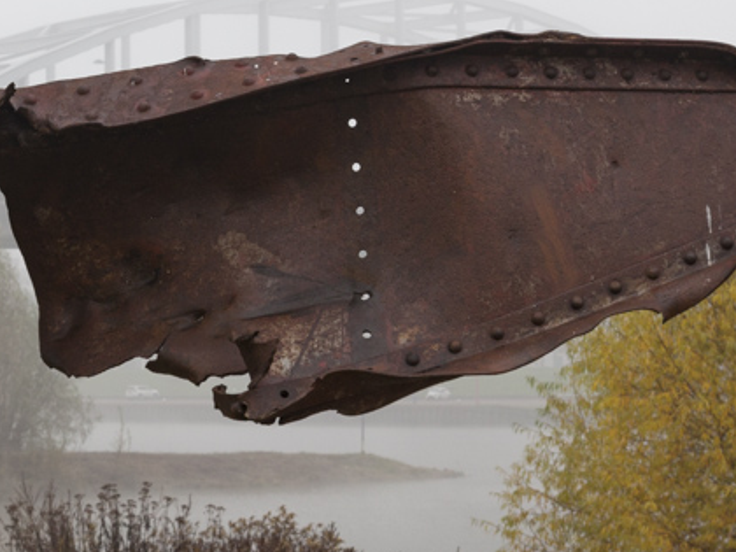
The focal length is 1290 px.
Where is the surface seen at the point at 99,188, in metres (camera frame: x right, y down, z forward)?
(-0.85, -0.28, 4.05)

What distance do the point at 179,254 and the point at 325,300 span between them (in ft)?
1.67

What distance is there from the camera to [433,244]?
382cm

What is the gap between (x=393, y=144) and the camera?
3.83 m

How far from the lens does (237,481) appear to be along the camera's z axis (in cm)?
4568

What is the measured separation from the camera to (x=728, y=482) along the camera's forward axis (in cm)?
1359

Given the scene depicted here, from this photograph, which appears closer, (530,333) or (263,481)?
(530,333)

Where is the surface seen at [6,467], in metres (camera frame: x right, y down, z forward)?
(-10.18, 5.37, 36.04)

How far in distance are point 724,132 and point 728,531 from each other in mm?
10622

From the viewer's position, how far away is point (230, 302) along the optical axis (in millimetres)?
3909

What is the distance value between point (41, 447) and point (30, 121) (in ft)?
112

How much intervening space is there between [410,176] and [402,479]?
4622 centimetres

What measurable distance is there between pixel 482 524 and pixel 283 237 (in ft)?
42.6

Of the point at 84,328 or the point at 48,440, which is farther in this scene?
the point at 48,440

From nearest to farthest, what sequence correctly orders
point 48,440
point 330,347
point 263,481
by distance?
point 330,347
point 48,440
point 263,481

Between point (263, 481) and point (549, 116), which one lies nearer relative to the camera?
point (549, 116)

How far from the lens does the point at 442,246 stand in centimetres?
382

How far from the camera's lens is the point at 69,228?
409cm

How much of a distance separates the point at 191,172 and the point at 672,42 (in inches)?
58.6

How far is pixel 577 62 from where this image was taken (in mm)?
3858

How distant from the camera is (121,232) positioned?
4.04 metres

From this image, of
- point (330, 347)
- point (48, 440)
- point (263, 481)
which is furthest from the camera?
point (263, 481)

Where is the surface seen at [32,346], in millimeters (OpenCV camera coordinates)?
(-10066, 2102, 38317)
